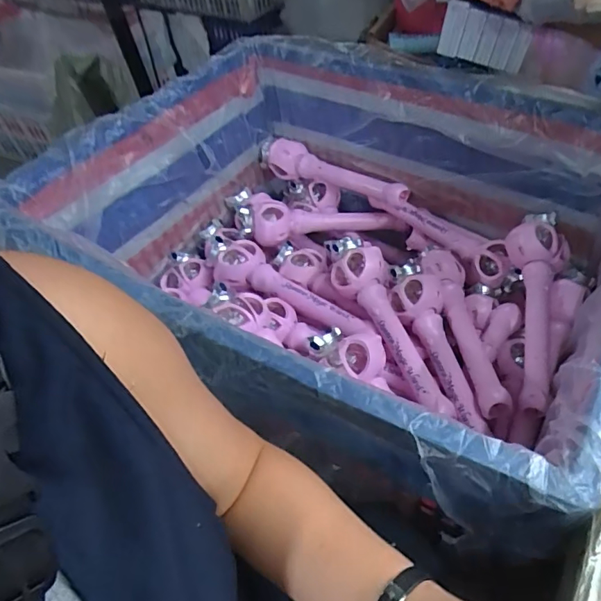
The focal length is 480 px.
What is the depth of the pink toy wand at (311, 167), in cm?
100.1
